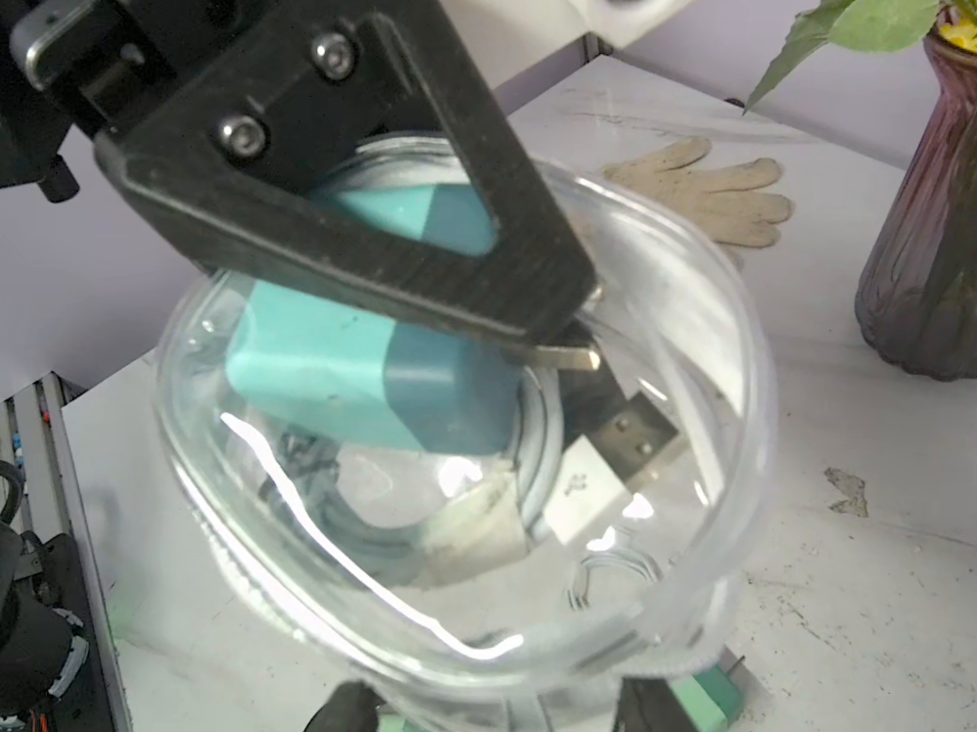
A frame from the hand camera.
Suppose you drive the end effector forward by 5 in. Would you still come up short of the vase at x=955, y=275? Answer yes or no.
Yes.
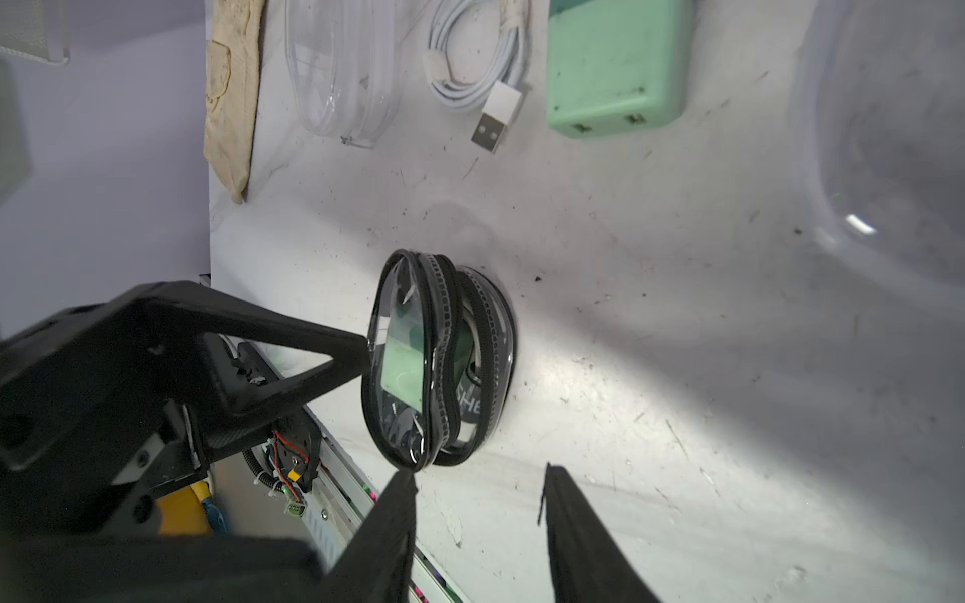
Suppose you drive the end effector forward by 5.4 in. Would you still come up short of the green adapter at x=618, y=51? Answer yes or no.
No.
